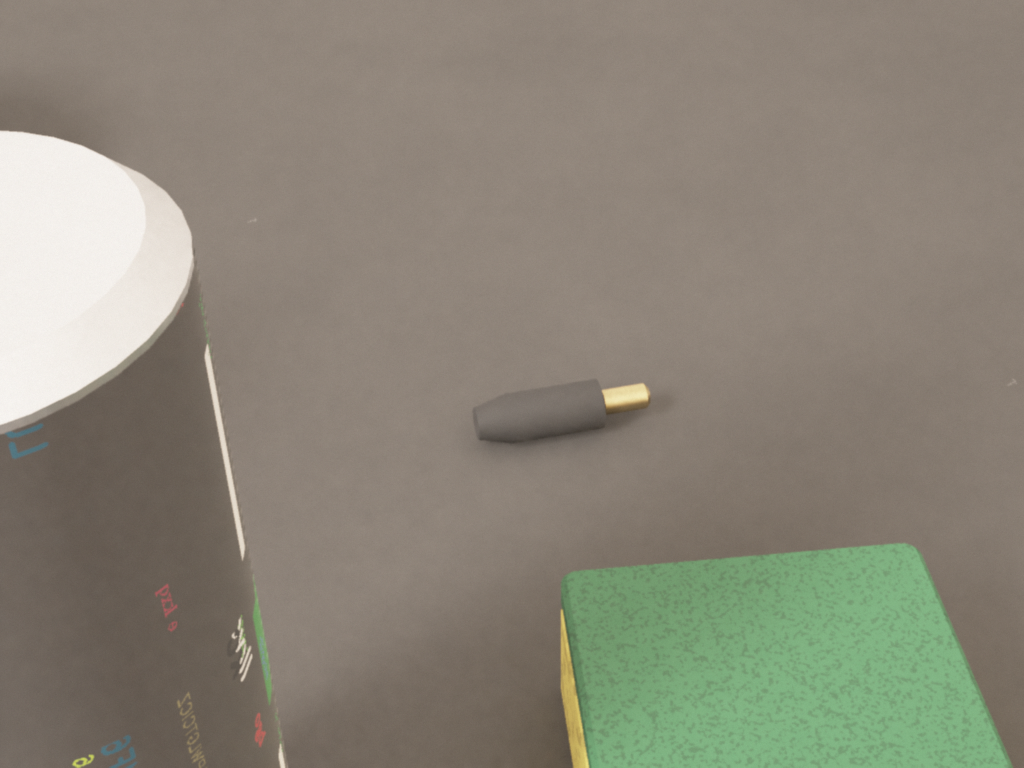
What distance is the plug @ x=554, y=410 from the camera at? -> 323 millimetres
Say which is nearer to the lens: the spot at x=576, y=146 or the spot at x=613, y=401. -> the spot at x=613, y=401
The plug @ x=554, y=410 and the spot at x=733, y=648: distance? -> 90 millimetres
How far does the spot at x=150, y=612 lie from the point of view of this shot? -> 160 millimetres
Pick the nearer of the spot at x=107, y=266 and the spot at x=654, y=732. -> the spot at x=107, y=266
